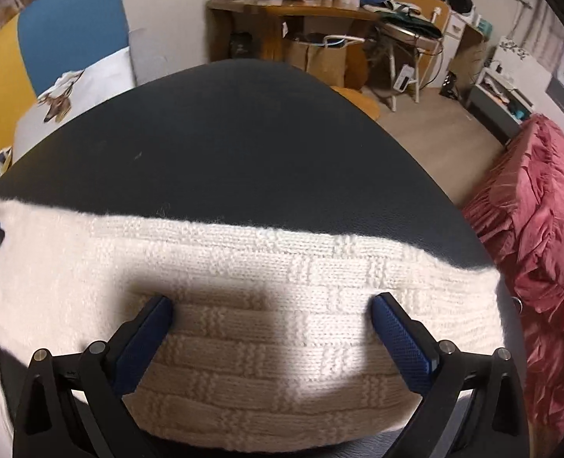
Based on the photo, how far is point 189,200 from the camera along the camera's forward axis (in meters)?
0.152

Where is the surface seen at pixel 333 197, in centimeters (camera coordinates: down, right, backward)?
(-2.2, 3.5, -16.0)

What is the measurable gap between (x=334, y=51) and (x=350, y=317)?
35.03 inches

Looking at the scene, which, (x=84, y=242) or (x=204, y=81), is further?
(x=204, y=81)

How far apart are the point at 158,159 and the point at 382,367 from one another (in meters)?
0.216

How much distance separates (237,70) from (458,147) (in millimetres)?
1380

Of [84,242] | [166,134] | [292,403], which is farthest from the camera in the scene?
[166,134]

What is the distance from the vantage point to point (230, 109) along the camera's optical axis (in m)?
0.209

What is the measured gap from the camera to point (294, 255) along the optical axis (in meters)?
0.133

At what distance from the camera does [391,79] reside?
99.2 cm

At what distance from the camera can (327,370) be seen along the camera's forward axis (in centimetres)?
10.8

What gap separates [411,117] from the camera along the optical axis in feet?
3.678

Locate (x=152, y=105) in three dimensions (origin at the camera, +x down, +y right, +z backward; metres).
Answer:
(-0.142, -0.145, -0.217)

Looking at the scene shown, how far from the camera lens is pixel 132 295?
116 mm

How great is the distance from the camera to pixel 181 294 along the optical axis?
0.389ft

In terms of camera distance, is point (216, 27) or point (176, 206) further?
point (216, 27)

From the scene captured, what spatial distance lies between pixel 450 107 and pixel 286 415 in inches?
81.01

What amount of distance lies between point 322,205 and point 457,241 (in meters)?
0.114

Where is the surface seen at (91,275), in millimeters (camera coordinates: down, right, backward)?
(31, -126, -120)

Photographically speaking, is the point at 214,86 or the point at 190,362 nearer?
the point at 190,362

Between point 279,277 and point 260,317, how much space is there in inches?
0.95

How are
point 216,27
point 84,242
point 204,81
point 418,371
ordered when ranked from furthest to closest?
1. point 216,27
2. point 204,81
3. point 84,242
4. point 418,371

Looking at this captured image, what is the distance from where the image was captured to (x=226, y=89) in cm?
23.1
